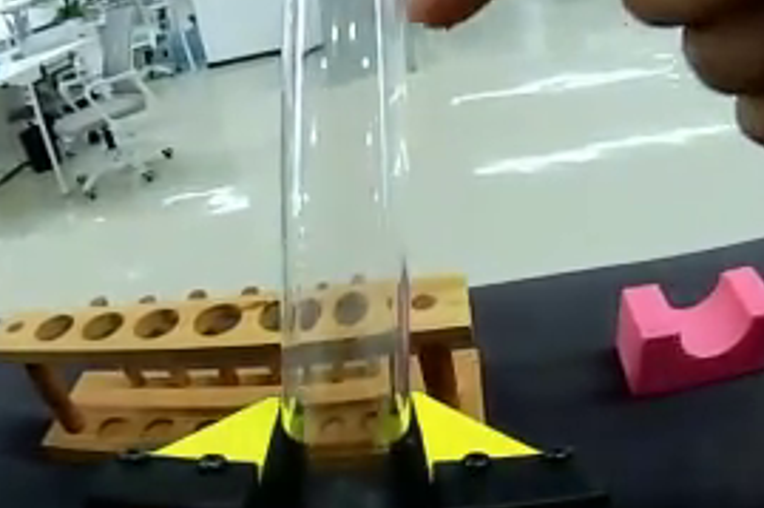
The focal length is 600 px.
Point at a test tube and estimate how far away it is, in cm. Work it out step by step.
Pixel: (347, 361)
Edge pixels: (282, 323), (407, 323)
Apparent size = 407 - 282 = 125 px
Real size ≈ 2.0 cm
Depth = focal length × real size / apparent size = 600 × 2.0 / 125 = 9.6 cm
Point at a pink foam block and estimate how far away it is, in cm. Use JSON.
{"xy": [674, 347], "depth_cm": 24.5}
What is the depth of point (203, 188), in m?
2.82
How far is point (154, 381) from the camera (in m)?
0.32
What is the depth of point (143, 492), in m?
0.07
